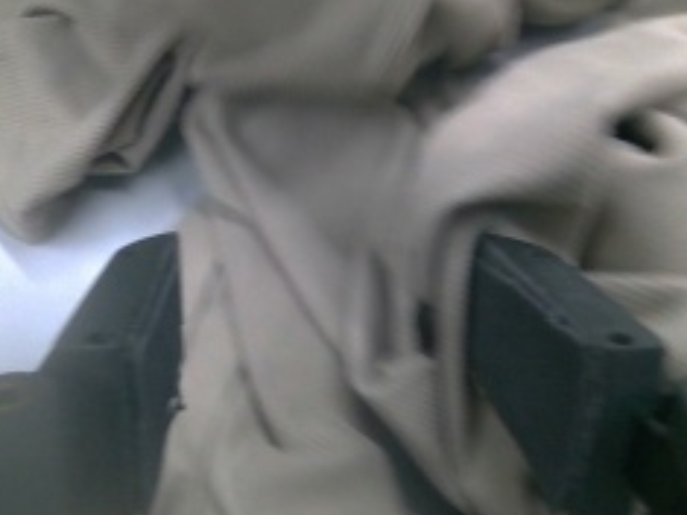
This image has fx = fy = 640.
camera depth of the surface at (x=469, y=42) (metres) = 0.13
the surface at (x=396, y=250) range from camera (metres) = 0.11
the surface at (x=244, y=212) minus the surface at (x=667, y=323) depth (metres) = 0.04
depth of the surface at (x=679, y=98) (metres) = 0.11
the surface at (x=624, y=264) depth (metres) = 0.11
